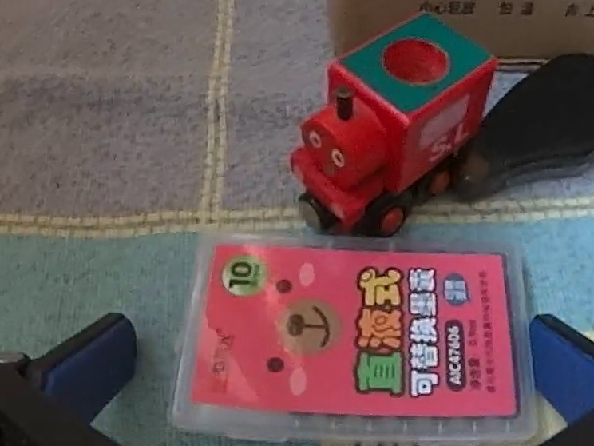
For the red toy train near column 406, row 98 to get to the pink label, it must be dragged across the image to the left.
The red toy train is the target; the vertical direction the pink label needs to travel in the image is up.
